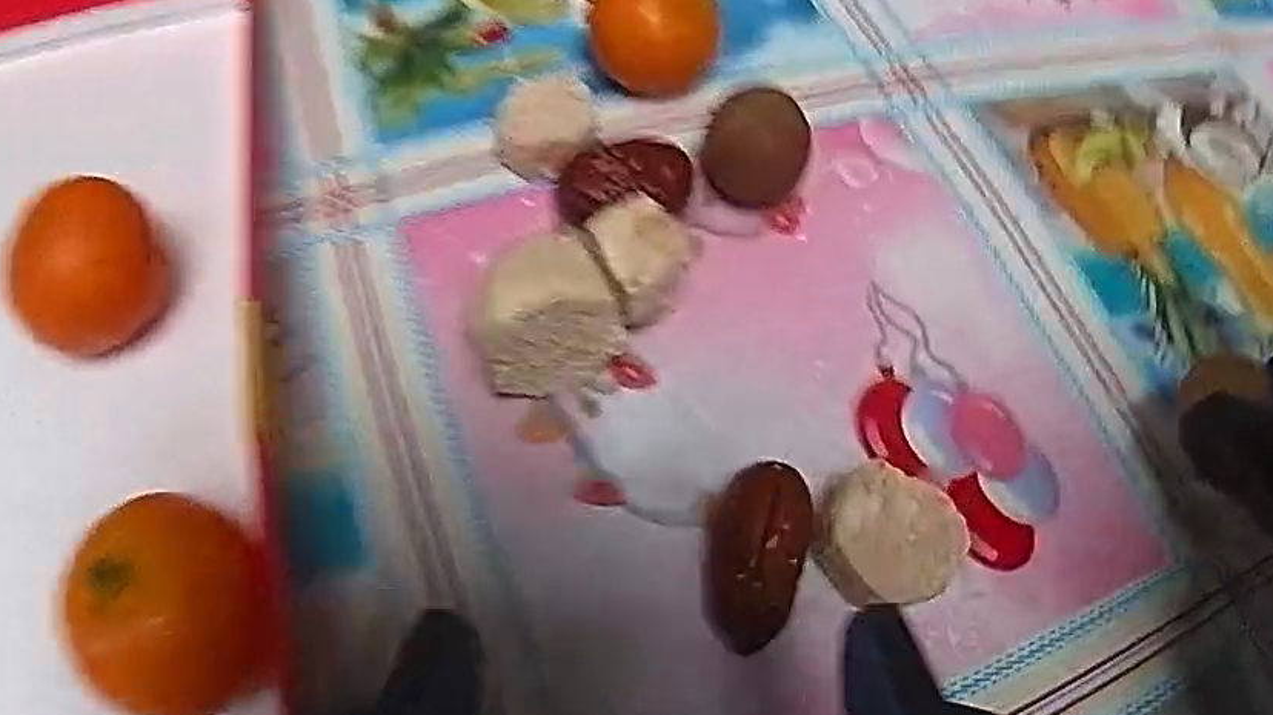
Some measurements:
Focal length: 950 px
the dark date located at <763, 526> - width - 1.6 cm
length estimate for the dark date located at <763, 526> - 3.1 cm
the dark date located at <763, 526> depth value - 15.2 cm
